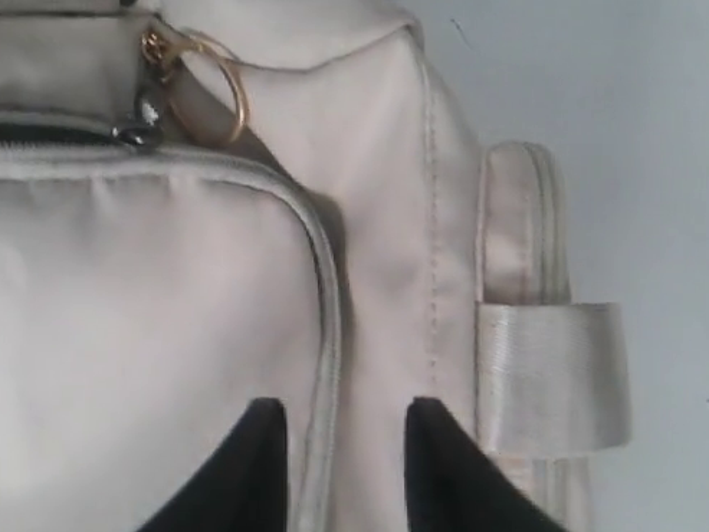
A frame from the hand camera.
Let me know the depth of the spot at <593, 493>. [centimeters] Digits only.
31.1

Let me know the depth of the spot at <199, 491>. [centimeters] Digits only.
8.6

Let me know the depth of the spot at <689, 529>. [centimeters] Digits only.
30.7

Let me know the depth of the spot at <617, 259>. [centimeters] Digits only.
32.8

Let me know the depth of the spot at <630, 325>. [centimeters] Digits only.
32.2

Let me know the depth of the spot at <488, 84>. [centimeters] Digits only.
34.5

